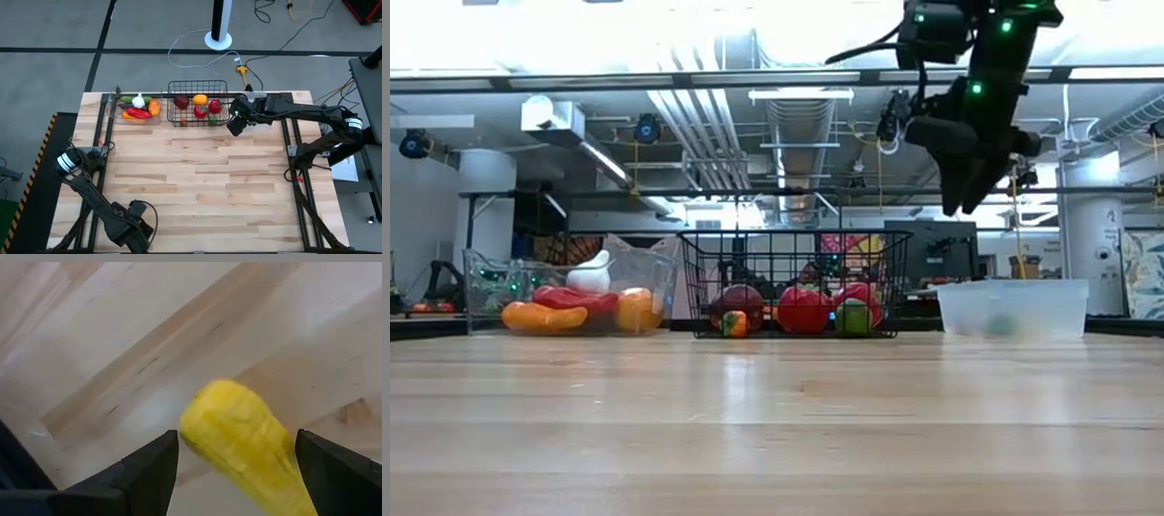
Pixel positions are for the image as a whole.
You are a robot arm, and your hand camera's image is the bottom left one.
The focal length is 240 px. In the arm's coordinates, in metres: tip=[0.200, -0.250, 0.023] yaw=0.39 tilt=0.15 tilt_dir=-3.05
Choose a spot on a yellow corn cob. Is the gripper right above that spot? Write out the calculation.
Yellow corn cob: pixel (241, 446)
Spot straight below the gripper: (240, 430)
Error right in the image: about 0.001 m
Error up in the image: about -0.008 m
Image right, in the arm's axes = (cos(yaw), sin(yaw)) = (cos(0.39), sin(0.39)) = (0.925, 0.380)
Image up, in the arm's axes = (-sin(yaw), cos(yaw)) = (-0.380, 0.925)
Move = error right * image right + error up * image up = 0.001 * (0.925, 0.380) + (-0.008) * (-0.380, 0.925) = (0.004, -0.007) m
New position = tip + move = (0.200, -0.250) + (0.004, -0.007) = (0.204, -0.257) m
Length of the move = sqrt(0.004^2 + (-0.007)^2) = 0.008 m
Lined up (within 0.02 m)? 0.008 < 0.02, so yes
